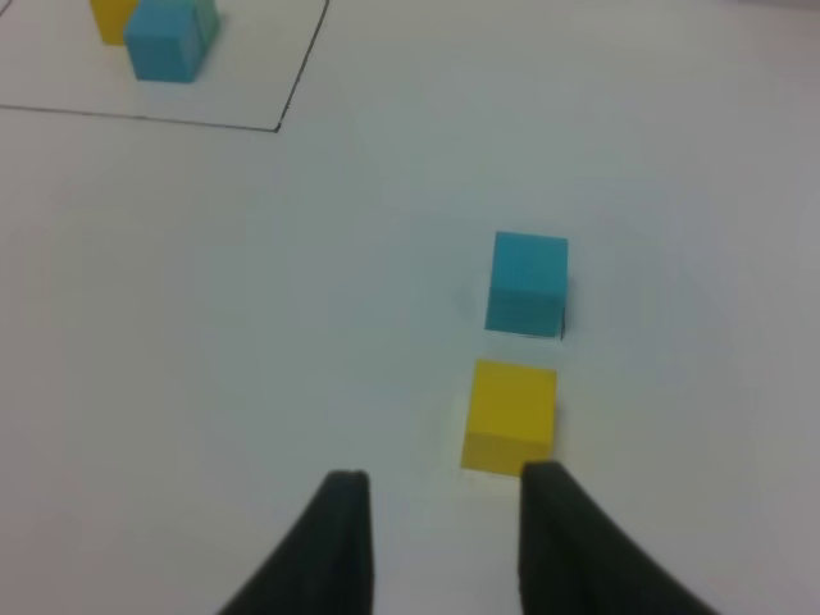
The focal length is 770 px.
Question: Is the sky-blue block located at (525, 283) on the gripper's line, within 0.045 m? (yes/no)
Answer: no

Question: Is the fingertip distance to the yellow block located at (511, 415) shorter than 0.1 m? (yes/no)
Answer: no

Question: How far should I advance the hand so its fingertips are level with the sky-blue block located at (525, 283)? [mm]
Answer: approx. 286 mm

